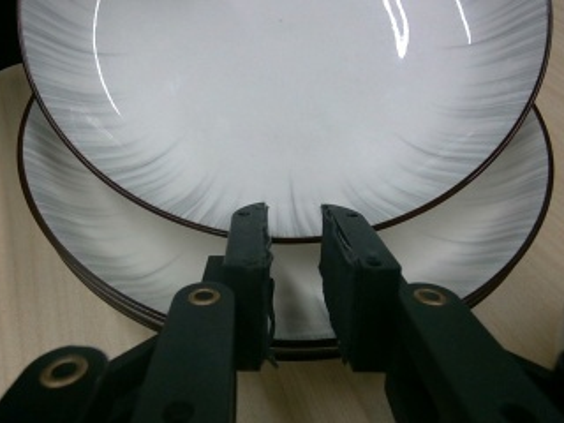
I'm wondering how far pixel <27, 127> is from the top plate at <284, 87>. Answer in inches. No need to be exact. Approx. 4 inches.
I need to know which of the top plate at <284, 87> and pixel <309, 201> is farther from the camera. The top plate at <284, 87>.
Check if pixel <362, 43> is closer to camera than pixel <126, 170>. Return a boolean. False
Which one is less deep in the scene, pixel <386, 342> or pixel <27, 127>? Pixel <386, 342>.
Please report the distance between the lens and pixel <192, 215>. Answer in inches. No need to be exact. Approx. 5 inches.
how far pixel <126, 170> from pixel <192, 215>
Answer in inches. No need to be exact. Approx. 1 inch.
